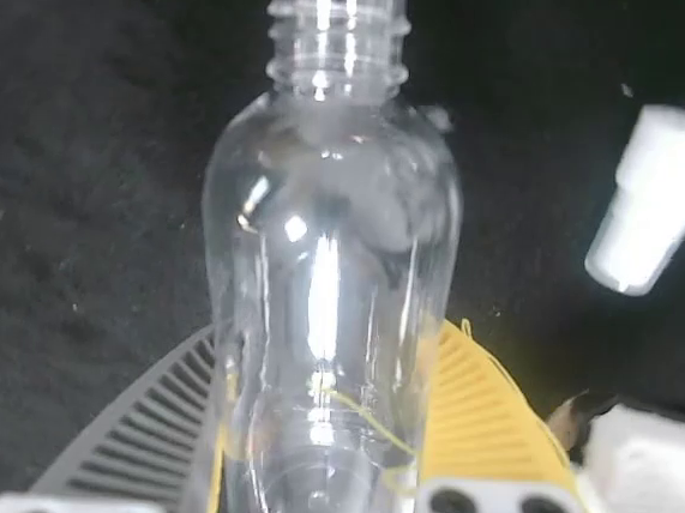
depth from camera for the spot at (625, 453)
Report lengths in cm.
17.8 cm
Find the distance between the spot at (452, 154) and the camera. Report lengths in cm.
14.2 cm
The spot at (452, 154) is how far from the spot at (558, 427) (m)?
0.109 m
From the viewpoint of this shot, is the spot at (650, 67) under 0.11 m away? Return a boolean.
False
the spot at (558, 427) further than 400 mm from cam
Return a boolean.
False
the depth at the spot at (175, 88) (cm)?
12.8 cm
